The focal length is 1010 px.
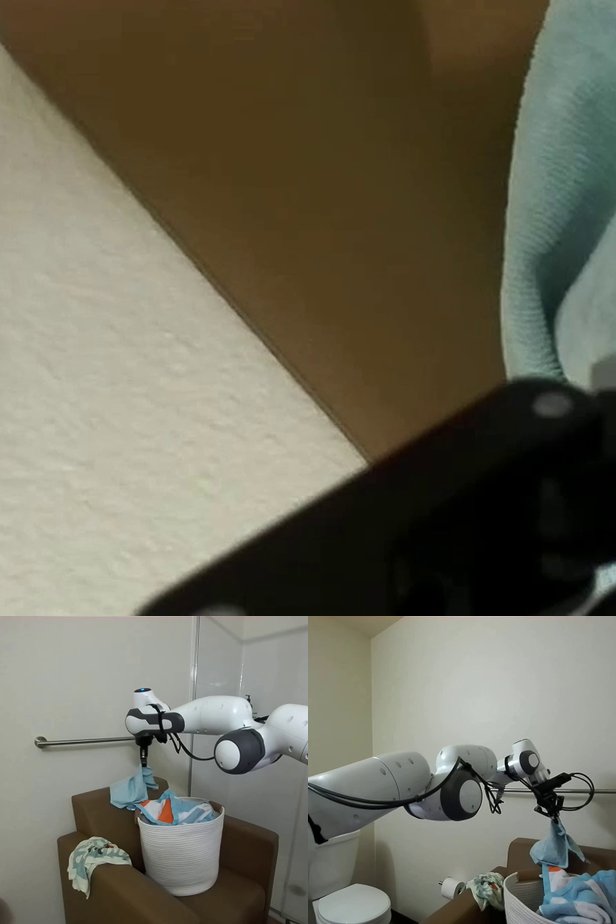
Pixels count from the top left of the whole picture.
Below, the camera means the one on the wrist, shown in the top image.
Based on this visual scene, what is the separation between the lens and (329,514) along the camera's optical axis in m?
0.10

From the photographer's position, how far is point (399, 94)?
35.0cm

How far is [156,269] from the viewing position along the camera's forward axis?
1.378 ft

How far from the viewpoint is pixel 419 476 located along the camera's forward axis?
0.11 meters

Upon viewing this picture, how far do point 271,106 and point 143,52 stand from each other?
2.32 inches

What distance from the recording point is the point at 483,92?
13.61 inches

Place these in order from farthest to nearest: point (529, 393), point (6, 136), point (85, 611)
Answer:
point (6, 136) → point (85, 611) → point (529, 393)

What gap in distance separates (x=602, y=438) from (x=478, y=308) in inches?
9.28

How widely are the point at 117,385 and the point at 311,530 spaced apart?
0.29m

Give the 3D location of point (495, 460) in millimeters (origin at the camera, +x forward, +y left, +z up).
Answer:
(110, -20, -17)

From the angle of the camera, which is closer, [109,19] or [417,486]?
[417,486]

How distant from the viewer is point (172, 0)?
379 mm

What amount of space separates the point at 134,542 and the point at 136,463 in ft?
0.09

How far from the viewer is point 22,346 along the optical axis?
372 mm

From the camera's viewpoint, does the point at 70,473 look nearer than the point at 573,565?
No

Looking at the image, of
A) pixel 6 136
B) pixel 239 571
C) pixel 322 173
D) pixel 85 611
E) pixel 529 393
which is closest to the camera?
pixel 239 571

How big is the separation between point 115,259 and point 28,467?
96mm

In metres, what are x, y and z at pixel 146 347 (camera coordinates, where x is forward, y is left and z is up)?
(0.398, 0.057, -0.014)

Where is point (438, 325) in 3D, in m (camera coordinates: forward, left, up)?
(0.367, -0.047, -0.006)

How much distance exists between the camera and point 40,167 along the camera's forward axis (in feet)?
1.36

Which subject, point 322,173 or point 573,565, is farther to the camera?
point 322,173

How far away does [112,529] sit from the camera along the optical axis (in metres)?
0.35

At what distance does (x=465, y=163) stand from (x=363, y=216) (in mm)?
44
